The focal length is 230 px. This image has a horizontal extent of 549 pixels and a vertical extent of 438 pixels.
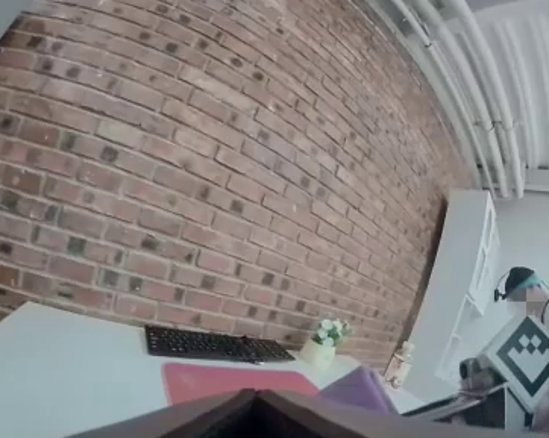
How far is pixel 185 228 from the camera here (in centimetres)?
59.0

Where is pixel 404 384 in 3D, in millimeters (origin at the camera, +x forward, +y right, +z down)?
(1086, 846, 970)

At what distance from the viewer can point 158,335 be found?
45.2 centimetres

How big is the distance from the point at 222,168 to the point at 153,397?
57.5cm

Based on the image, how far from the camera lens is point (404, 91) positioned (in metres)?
1.21

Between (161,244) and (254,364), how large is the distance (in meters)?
0.41

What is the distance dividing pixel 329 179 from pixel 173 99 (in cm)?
57.9

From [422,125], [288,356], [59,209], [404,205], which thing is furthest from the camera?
[422,125]

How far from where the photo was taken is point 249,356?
52.3 centimetres

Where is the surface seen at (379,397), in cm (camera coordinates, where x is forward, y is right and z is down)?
(17.2, 11.1, 16.9)

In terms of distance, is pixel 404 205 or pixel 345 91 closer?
pixel 345 91

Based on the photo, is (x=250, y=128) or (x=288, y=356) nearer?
(x=288, y=356)

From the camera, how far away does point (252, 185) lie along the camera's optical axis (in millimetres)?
700

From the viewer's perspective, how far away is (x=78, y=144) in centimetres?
45.0

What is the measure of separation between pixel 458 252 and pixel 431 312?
1.359ft

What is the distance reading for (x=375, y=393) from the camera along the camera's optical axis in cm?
17.5

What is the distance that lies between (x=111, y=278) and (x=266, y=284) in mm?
461

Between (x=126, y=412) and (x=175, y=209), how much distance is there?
0.47 meters

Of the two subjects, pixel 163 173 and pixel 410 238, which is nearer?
pixel 163 173

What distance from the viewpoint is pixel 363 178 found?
0.98 m

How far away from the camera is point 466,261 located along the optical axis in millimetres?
1176

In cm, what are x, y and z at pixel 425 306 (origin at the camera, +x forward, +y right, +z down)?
(124.5, 96.9, 50.2)

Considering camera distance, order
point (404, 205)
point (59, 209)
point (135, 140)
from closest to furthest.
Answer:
point (59, 209)
point (135, 140)
point (404, 205)
